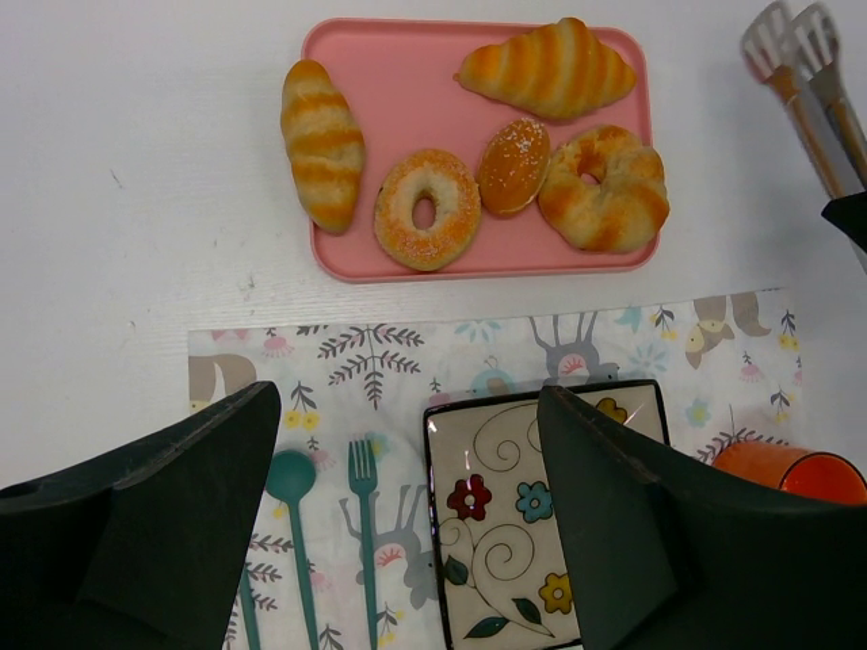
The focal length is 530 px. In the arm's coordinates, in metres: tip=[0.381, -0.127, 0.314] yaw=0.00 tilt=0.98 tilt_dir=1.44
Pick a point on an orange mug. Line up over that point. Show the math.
Orange mug: at (817, 474)
Where the gripper would land: (356, 383)
Offset right in the picture ≈ 0.356 m
Offset up in the picture ≈ -0.070 m
Picture right, in the arm's axes = (cos(yaw), sin(yaw)) = (cos(0.00), sin(0.00)) = (1.000, 0.000)
Picture up, in the arm's axes = (-sin(yaw), cos(yaw)) = (0.000, 1.000)
Move = offset right × picture right + offset up × picture up = 0.356 × (1.000, 0.000) + (-0.070) × (0.000, 1.000) = (0.356, -0.070) m
Goal = tip + move = (0.381, -0.127) + (0.356, -0.070) = (0.737, -0.197) m
Length of the move = √(0.356² + (-0.070)²) = 0.363 m
Already lined up (within 0.02 m)? 0.363 ≥ 0.02, so no
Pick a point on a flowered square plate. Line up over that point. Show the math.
Flowered square plate: at (501, 565)
Where the gripper would land: (356, 383)
Offset right in the picture ≈ 0.122 m
Offset up in the picture ≈ -0.150 m
Picture right, in the arm's axes = (cos(yaw), sin(yaw)) = (cos(0.00), sin(0.00)) = (1.000, 0.000)
Picture up, in the arm's axes = (-sin(yaw), cos(yaw)) = (0.000, 1.000)
Move = offset right × picture right + offset up × picture up = 0.122 × (1.000, 0.000) + (-0.150) × (0.000, 1.000) = (0.122, -0.150) m
Goal = tip + move = (0.381, -0.127) + (0.122, -0.150) = (0.503, -0.277) m
Length of the move = √(0.122² + (-0.150)²) = 0.193 m
Already lined up (within 0.02 m)? 0.193 ≥ 0.02, so no
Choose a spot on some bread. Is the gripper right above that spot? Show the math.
Bread: at (512, 165)
Where the gripper would land: (356, 383)
Offset right in the picture ≈ 0.117 m
Offset up in the picture ≈ 0.172 m
Picture right, in the arm's axes = (cos(yaw), sin(yaw)) = (cos(0.00), sin(0.00)) = (1.000, 0.000)
Picture up, in the arm's axes = (-sin(yaw), cos(yaw)) = (0.000, 1.000)
Move = offset right × picture right + offset up × picture up = 0.117 × (1.000, 0.000) + 0.172 × (0.000, 1.000) = (0.117, 0.172) m
Goal = tip + move = (0.381, -0.127) + (0.117, 0.172) = (0.498, 0.045) m
Length of the move = √(0.117² + 0.172²) = 0.208 m
Lined up (within 0.02 m)? 0.208 ≥ 0.02, so no
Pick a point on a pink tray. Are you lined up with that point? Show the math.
Pink tray: at (393, 68)
Where the gripper would land: (356, 383)
Offset right in the picture ≈ 0.026 m
Offset up in the picture ≈ 0.268 m
Picture right, in the arm's axes = (cos(yaw), sin(yaw)) = (cos(0.00), sin(0.00)) = (1.000, 0.000)
Picture up, in the arm's axes = (-sin(yaw), cos(yaw)) = (0.000, 1.000)
Move = offset right × picture right + offset up × picture up = 0.026 × (1.000, 0.000) + 0.268 × (0.000, 1.000) = (0.026, 0.268) m
Goal = tip + move = (0.381, -0.127) + (0.026, 0.268) = (0.407, 0.141) m
Length of the move = √(0.026² + 0.268²) = 0.269 m
Lined up (within 0.02 m)? 0.269 ≥ 0.02, so no
